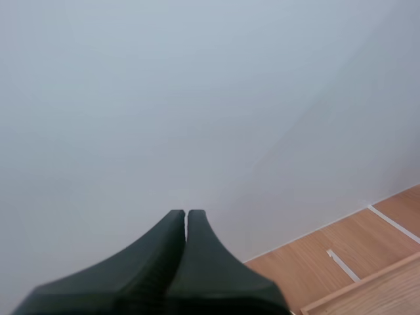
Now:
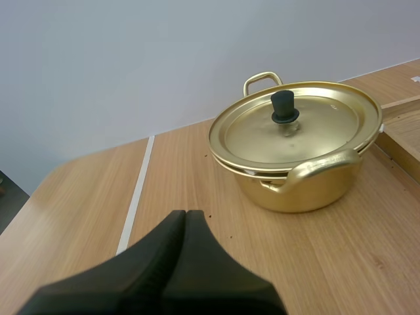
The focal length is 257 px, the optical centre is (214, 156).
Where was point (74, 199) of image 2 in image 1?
out of view
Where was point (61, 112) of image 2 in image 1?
out of view
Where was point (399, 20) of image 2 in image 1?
[312, 208]
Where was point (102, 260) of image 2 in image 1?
out of view
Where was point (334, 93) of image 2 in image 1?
out of view
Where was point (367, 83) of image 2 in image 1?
[298, 252]
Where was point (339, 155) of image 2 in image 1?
out of view
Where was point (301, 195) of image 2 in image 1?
out of view
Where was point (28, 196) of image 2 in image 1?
out of view
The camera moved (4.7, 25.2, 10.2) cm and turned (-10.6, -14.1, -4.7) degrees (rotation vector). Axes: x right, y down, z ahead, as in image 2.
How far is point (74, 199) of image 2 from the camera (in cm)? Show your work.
Match in image 1: out of view, so can't triangulate
Estimated depth ≈ 39.7 cm
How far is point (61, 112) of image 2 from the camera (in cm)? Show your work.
Match in image 1: out of view, so can't triangulate
Estimated depth ≈ 46.0 cm
